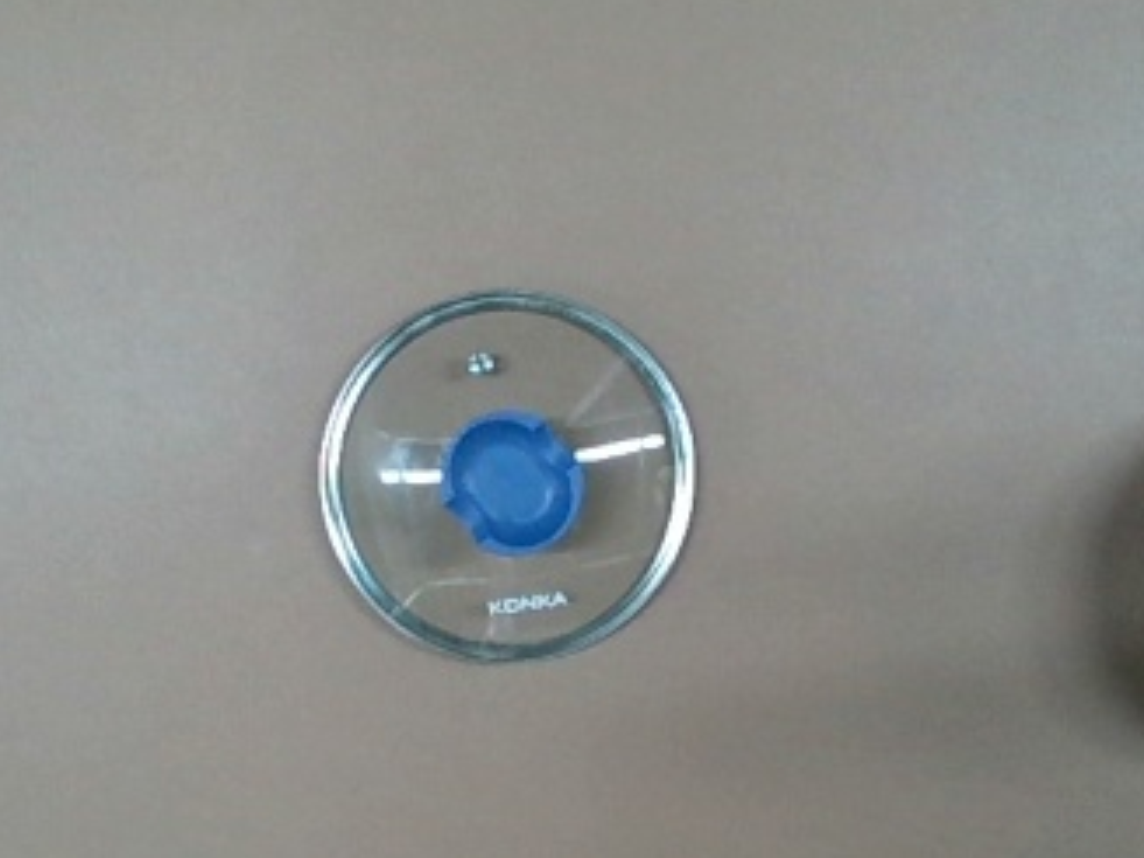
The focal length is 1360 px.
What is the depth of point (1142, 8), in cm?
62.5
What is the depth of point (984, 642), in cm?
64.8
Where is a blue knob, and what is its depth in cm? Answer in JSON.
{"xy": [509, 467], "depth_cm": 57.5}
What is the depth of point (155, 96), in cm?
61.3
